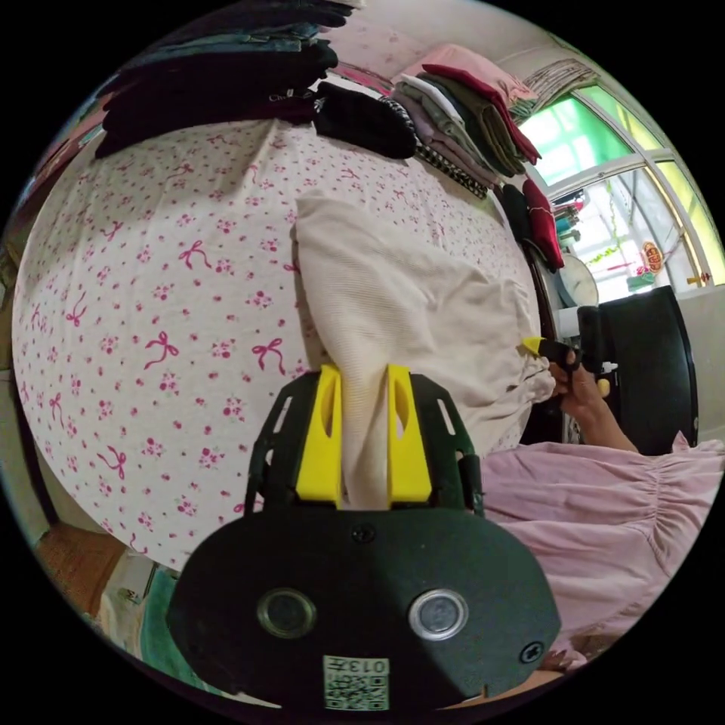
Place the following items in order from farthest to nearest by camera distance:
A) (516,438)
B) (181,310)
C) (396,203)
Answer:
(516,438), (396,203), (181,310)

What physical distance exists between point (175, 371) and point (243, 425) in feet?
0.26

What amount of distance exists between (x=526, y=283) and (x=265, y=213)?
78.5 cm

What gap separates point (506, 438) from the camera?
380 mm

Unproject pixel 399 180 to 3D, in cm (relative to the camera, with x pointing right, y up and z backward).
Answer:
(6.5, 37.0, -31.6)

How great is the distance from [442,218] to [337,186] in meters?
0.24

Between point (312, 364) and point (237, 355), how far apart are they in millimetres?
71

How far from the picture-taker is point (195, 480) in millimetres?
136

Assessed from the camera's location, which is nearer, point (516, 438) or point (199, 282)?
point (199, 282)

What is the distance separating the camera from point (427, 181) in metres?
0.37

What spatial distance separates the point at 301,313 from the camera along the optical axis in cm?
20.3

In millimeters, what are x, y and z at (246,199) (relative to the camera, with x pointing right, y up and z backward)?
(-140, 198, -178)

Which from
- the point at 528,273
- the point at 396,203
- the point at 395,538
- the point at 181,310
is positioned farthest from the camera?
the point at 528,273

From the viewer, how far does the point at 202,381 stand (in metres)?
0.15

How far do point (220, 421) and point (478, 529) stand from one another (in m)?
0.19

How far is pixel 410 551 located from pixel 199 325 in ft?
0.70

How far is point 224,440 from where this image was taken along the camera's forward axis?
156mm

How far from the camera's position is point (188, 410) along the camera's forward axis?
0.14m

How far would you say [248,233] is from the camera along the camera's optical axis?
0.18 meters

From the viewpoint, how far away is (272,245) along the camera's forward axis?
19.2cm

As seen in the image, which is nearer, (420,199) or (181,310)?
(181,310)

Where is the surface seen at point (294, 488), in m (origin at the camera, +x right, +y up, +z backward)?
(-0.024, -0.039, -0.062)
